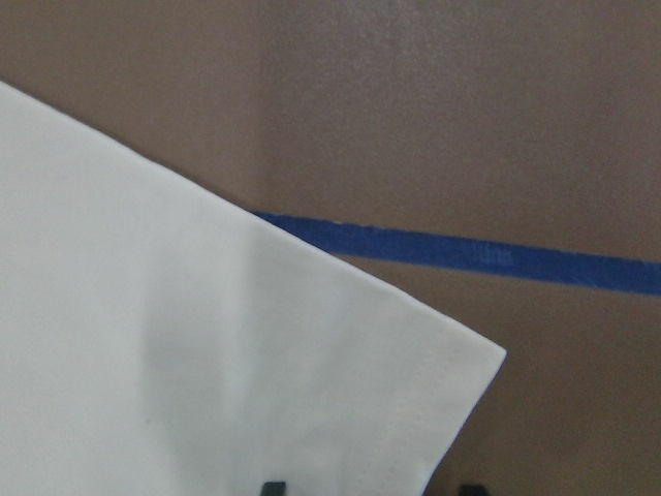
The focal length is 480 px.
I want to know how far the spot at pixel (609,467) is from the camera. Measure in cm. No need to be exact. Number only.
15
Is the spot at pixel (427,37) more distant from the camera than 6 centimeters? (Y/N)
Y
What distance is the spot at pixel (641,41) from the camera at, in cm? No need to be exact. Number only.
15
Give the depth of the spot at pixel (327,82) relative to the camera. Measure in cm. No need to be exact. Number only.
15
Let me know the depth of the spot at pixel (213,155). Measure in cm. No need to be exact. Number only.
15
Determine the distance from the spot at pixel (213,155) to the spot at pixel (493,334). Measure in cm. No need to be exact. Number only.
10
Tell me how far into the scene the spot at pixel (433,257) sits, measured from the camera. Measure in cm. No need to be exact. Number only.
15
